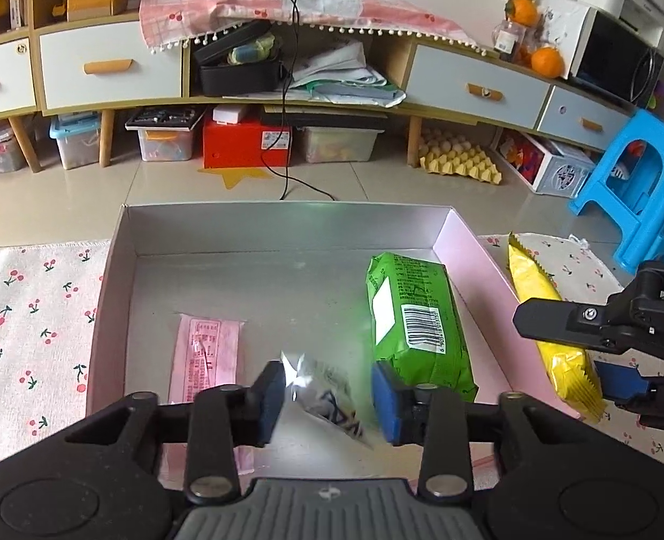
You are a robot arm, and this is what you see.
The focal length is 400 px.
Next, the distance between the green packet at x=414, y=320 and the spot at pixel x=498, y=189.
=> 109.5 cm
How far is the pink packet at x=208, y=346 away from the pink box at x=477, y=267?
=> 19.4 cm
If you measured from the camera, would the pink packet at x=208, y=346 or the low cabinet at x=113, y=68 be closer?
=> the pink packet
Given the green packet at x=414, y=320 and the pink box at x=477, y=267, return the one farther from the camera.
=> the pink box
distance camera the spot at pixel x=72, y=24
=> 61.1 cm
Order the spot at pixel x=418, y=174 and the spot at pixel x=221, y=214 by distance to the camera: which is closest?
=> the spot at pixel x=221, y=214
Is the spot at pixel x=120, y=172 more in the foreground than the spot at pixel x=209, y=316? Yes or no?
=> no
